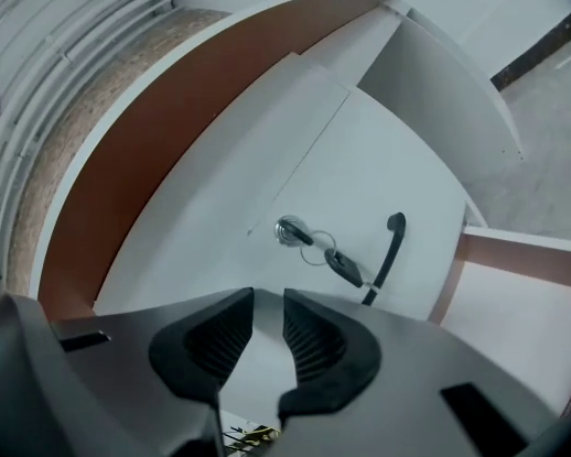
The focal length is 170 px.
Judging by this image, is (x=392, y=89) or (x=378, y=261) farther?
(x=392, y=89)

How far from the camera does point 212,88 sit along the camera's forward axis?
0.276ft

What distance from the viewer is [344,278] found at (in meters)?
0.115

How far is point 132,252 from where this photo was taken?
0.097 meters

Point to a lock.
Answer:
(291, 231)

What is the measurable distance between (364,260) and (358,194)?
51mm

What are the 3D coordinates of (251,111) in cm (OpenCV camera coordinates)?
(-2.6, -9.4, 11.3)

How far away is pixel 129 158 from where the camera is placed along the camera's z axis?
65 mm

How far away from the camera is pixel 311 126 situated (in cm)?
11.9

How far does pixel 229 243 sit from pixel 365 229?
0.328 feet

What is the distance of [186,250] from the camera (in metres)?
0.104

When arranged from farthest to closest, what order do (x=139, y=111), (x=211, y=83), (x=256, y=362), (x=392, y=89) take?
(x=392, y=89) > (x=256, y=362) > (x=211, y=83) > (x=139, y=111)

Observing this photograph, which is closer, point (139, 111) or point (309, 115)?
point (139, 111)

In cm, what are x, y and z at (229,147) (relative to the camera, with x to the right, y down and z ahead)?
(-4.1, -6.0, 11.0)

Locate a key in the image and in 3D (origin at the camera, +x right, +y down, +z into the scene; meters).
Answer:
[342, 260], at (0.040, 0.023, 0.117)

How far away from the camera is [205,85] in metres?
0.077

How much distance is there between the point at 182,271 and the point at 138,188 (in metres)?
0.066

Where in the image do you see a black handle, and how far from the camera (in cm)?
[387, 258], 10.7 cm

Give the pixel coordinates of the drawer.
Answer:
(548,249)

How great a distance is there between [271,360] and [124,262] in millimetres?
136

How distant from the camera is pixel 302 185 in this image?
0.117 metres
